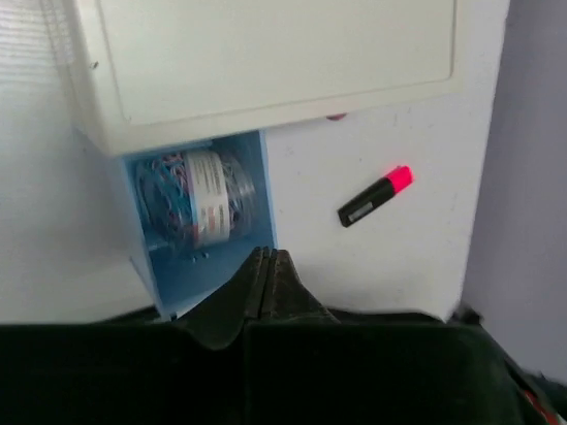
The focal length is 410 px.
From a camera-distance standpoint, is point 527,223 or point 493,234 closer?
point 527,223

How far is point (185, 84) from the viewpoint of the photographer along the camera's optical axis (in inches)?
7.06

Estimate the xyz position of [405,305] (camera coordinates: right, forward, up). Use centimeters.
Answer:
(17.2, 56.8, -13.2)

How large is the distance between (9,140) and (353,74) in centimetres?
24.0

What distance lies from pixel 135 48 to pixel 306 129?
0.846 ft

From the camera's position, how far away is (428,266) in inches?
22.51

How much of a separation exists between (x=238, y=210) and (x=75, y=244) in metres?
0.168

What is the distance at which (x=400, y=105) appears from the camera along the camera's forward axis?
1.536 ft

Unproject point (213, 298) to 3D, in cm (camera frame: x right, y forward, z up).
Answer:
(-1.6, 9.5, -2.0)

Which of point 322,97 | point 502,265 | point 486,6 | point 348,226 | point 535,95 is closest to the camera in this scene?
point 322,97

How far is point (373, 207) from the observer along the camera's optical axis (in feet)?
1.530

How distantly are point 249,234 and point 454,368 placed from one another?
0.738 ft

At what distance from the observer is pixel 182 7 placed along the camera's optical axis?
17.1cm

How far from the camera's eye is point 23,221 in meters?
0.299

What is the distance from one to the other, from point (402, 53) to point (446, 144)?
32.1 centimetres

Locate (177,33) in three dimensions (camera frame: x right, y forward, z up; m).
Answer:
(-0.045, 0.172, 0.076)

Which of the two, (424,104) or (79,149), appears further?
(424,104)

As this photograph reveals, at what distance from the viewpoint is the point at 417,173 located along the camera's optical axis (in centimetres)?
51.3

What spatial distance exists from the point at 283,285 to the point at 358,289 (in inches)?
16.65

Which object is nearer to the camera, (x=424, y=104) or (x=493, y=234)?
(x=424, y=104)

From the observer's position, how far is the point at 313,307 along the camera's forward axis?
0.292ft

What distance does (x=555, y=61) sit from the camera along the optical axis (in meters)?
0.526

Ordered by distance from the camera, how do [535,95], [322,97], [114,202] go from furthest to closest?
[535,95], [114,202], [322,97]
